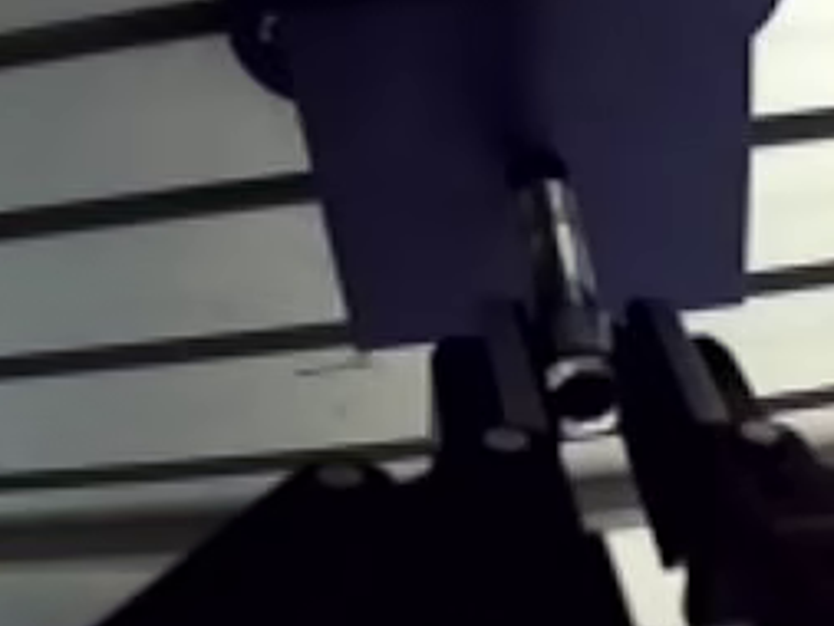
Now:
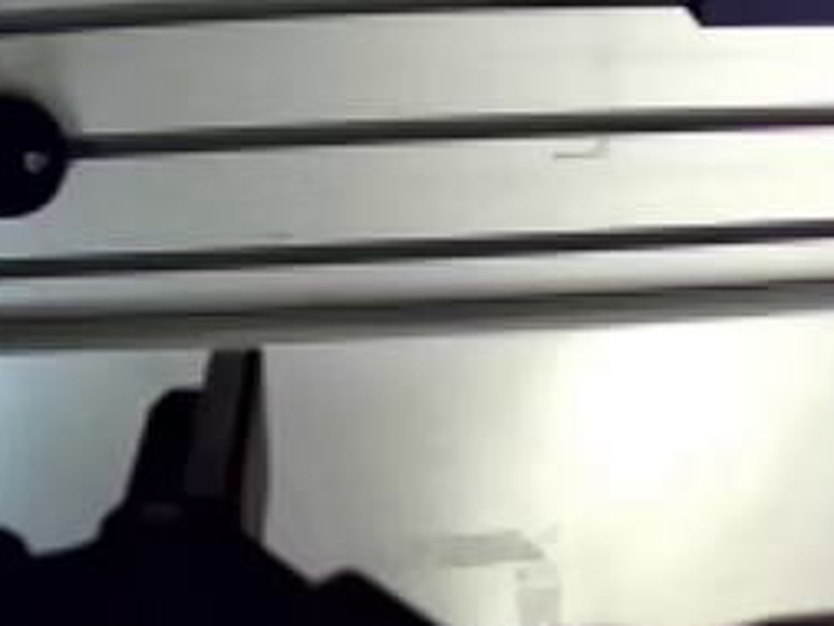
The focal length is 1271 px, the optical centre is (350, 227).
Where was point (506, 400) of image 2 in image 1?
hidden
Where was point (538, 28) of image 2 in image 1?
[228, 234]
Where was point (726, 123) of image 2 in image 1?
hidden
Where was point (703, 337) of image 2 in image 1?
hidden
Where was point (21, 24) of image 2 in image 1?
out of view
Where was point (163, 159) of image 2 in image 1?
out of view
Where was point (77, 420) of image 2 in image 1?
out of view
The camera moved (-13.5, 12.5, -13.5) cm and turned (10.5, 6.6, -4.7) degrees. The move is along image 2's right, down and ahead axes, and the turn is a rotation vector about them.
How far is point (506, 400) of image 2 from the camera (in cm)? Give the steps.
In image 1: hidden, so can't triangulate
Depth by eye ≈ 50.8 cm
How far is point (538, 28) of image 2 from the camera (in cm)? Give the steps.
In image 1: (228, 234)
Lens distortion: small
Without the rotation = (228, 234) rotated by (-10.5, -6.6, 4.7) degrees = (64, 455)
Shift in x = 64 - 538 = -474 px
Pixels from centre = 64 - 350 = -286 px
Depth = (focal length * move right - pixels from centre * move ahead) / shift = (1271 * (-13.5) - (-286) * (-13.5)) / (-474) = (-17158.5 - 3861) / (-474) = -21019.5 / (-474) = 44.3 cm
